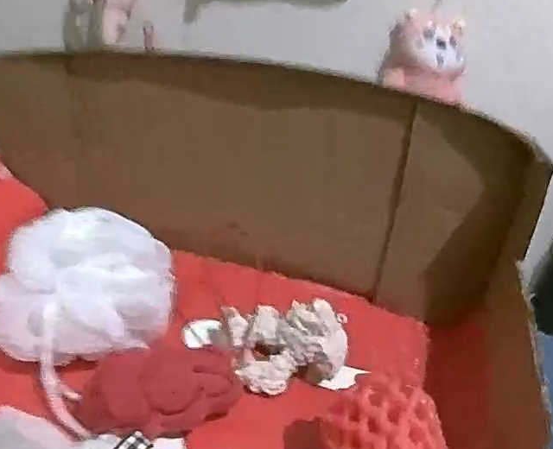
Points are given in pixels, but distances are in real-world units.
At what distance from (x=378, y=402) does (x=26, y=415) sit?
0.514 feet

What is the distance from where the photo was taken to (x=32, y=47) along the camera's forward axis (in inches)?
51.69

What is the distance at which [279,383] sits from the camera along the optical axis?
0.847 ft

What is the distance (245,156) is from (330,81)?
2.84 inches

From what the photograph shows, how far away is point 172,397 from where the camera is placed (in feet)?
0.697

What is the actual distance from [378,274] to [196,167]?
0.428 feet

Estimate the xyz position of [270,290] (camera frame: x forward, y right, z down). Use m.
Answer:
(0.338, -0.004, 0.042)

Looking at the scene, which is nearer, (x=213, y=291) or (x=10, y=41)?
(x=213, y=291)

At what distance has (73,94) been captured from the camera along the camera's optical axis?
330 millimetres

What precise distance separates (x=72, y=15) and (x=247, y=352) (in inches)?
49.59

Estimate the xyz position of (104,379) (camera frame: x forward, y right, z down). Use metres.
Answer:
(0.212, -0.074, 0.066)

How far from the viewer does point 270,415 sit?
248 mm

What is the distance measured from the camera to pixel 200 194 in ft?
1.127

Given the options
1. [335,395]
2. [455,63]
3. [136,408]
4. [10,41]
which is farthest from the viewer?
[10,41]

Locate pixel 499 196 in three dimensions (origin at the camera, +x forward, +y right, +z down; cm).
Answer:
(29.1, 13.0, -2.4)

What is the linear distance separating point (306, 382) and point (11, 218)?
0.231m

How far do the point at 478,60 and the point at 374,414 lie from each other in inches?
43.13

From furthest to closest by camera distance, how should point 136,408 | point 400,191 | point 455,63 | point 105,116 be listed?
point 455,63
point 105,116
point 400,191
point 136,408

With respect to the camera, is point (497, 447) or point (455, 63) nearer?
point (497, 447)

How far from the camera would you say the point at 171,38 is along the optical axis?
1234 millimetres

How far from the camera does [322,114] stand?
30.2cm

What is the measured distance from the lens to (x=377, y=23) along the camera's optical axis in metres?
1.119
